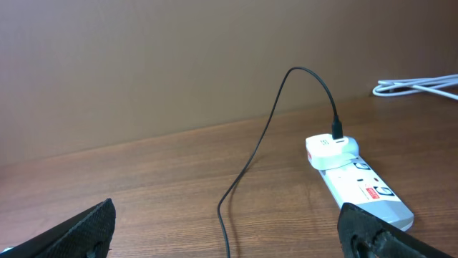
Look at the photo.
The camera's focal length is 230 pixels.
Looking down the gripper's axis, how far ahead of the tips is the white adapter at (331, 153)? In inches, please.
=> 8.5 in
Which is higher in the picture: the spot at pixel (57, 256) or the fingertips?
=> the fingertips
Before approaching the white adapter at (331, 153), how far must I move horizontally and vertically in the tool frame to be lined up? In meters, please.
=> right: 0.149 m; down: 0.098 m
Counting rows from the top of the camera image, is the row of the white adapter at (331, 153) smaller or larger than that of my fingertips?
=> smaller
